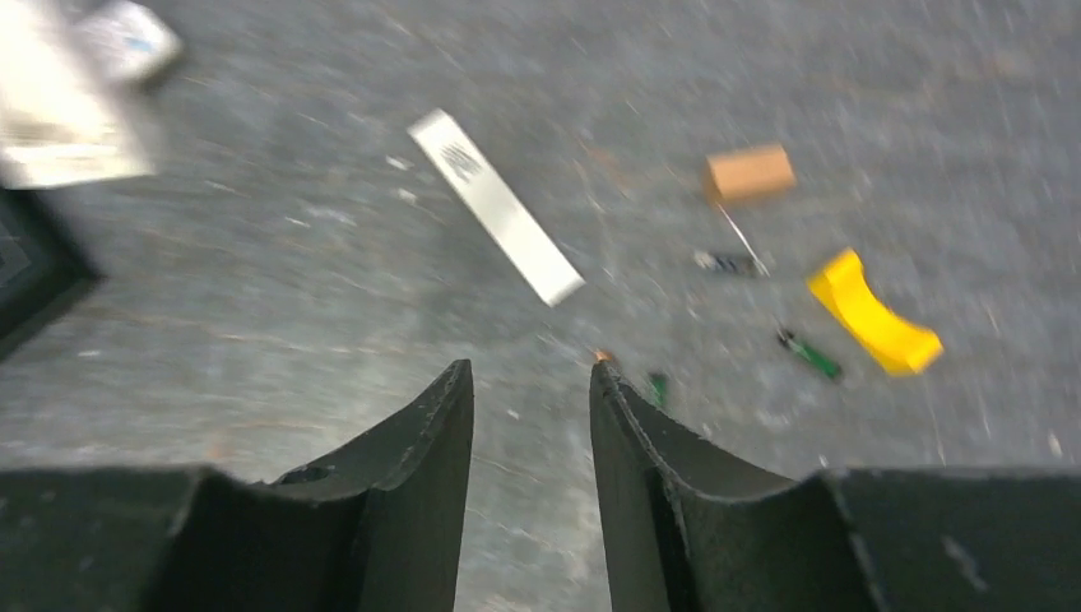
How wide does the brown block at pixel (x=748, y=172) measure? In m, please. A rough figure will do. Best guess: 0.03 metres.
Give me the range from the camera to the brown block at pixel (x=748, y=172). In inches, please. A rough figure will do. Somewhere near 14 inches.
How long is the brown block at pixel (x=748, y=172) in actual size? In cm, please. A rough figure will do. I'd put the brown block at pixel (x=748, y=172) at 5 centimetres.
